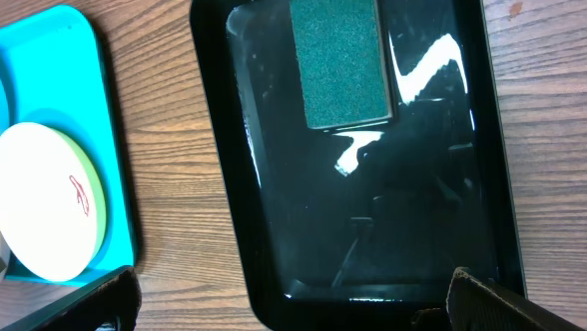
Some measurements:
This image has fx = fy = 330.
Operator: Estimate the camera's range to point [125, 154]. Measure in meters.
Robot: 0.342 m
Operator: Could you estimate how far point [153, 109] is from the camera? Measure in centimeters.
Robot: 31.8 cm
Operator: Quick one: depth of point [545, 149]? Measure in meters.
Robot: 0.205 m
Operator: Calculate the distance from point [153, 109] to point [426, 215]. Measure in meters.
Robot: 0.266 m
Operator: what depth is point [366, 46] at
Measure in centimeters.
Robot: 20.5 cm
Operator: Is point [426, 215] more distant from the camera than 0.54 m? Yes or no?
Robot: No
